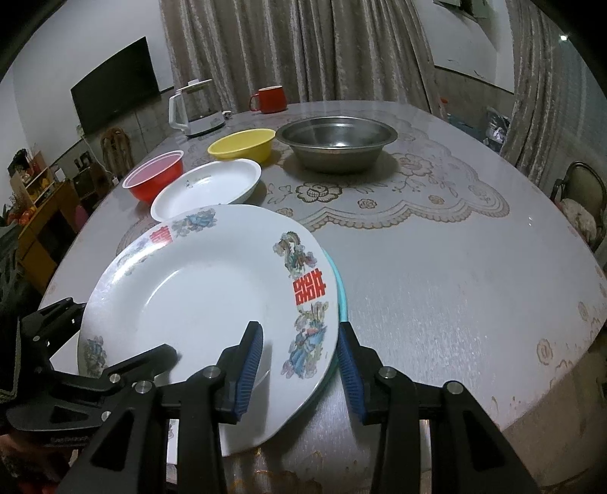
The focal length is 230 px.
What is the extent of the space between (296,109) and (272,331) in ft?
2.418

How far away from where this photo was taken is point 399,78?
1.184m

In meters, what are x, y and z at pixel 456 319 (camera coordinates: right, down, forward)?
(0.122, 0.041, 0.147)

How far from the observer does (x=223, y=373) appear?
3.01 inches

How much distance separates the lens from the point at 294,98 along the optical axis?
1.503 meters

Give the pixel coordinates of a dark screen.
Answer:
(114, 84)

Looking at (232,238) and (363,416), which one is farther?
(232,238)

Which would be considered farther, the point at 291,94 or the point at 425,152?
the point at 291,94

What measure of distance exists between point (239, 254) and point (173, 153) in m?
0.300

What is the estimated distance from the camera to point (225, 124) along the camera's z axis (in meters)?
0.616

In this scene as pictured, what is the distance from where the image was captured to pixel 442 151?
0.348 meters

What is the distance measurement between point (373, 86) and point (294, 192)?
180.1 cm

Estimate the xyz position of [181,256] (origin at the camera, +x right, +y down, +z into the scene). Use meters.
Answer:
(-0.102, -0.008, 0.185)

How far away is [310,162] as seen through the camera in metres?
0.288

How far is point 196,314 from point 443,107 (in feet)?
6.638

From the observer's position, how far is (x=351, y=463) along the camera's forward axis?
0.096 m

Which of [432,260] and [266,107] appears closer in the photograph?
[432,260]

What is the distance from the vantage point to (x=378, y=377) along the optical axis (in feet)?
0.241
